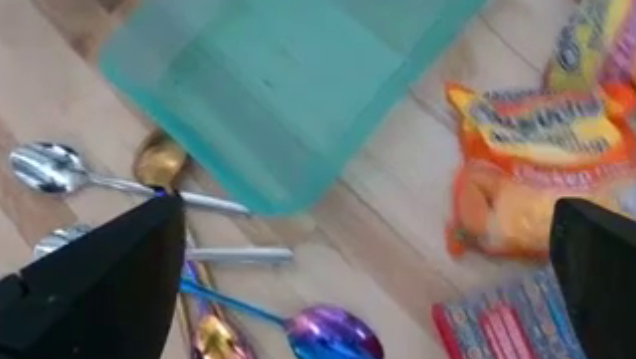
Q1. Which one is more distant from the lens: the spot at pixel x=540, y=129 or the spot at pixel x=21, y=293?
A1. spot at pixel x=540, y=129

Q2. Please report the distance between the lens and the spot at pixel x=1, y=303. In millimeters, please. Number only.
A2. 69

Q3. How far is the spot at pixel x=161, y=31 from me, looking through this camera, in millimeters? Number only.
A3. 496

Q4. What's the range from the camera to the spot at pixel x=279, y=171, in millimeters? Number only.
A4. 490

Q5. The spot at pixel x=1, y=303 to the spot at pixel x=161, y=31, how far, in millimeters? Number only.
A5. 454

